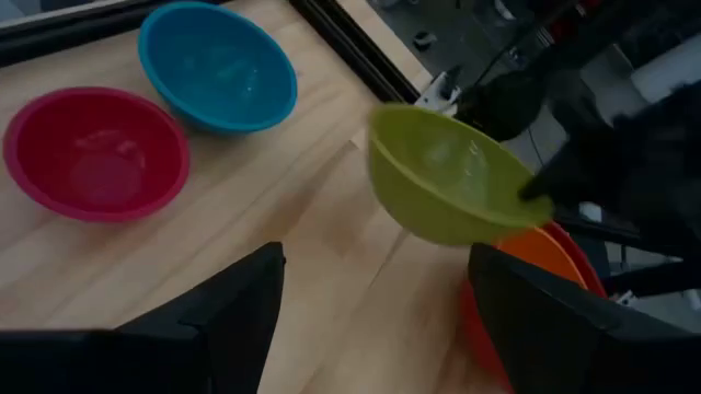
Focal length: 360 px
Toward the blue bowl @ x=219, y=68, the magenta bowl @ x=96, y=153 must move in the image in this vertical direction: up.
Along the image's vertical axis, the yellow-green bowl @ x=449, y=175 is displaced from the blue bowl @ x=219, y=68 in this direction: down.
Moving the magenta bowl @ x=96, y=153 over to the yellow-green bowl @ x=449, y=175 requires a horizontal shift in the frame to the right.
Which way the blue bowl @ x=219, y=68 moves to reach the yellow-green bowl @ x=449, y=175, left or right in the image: right.
